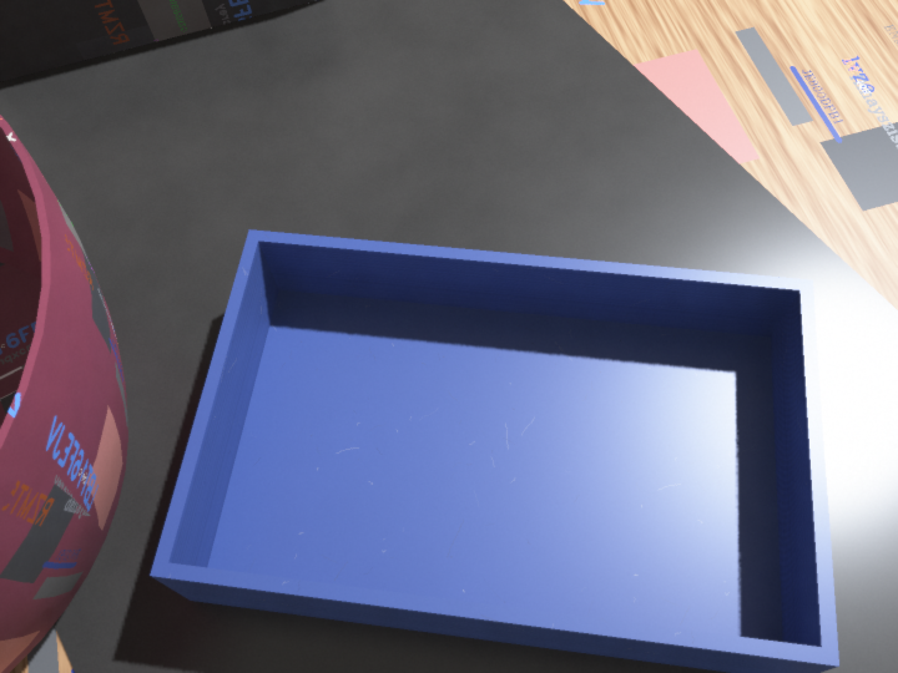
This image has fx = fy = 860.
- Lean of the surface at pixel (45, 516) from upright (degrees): 7
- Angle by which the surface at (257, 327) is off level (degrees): 90
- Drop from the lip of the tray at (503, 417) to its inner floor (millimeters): 36
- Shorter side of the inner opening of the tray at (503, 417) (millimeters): 120
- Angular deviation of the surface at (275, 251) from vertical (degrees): 0
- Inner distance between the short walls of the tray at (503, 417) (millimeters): 197
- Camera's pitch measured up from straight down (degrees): 27
